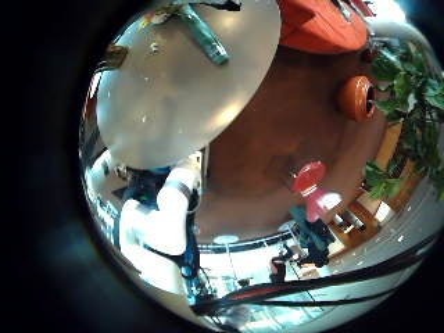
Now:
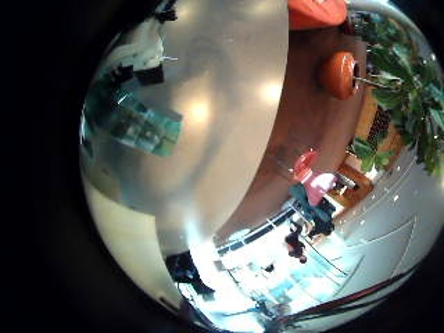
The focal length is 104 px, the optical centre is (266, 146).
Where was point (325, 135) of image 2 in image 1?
[339, 161]
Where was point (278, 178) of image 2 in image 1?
[280, 189]
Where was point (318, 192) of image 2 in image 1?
[318, 207]
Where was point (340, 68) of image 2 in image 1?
[355, 90]
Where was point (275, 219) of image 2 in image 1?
[268, 238]
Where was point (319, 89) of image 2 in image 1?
[337, 111]
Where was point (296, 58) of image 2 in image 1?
[316, 79]
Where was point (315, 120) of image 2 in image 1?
[330, 141]
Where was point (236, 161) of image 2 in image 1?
[242, 82]
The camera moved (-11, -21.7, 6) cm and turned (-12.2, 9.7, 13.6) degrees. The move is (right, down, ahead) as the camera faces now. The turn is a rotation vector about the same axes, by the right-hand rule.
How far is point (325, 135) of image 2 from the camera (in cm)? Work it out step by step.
Match in image 1: (339, 161)
Lens distortion: too large to triangulate
Depth: about 214.0 cm
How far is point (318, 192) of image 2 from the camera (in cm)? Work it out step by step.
Match in image 1: (318, 207)
Lens distortion: too large to triangulate
Depth: about 104.3 cm
